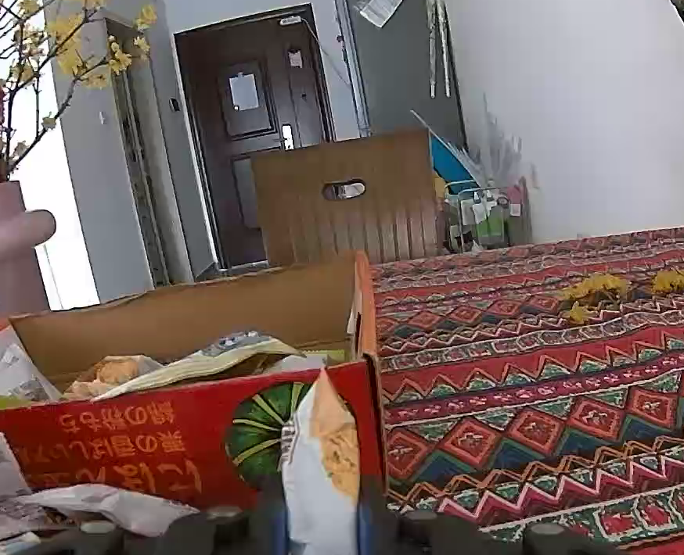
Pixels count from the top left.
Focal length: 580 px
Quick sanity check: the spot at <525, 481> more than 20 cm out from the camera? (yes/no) yes
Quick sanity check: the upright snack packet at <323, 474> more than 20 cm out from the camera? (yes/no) no
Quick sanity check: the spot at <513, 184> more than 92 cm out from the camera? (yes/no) yes
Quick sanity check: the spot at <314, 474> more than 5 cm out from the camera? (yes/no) yes
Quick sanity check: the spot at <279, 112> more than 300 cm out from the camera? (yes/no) yes
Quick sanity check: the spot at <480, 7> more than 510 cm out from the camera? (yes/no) no
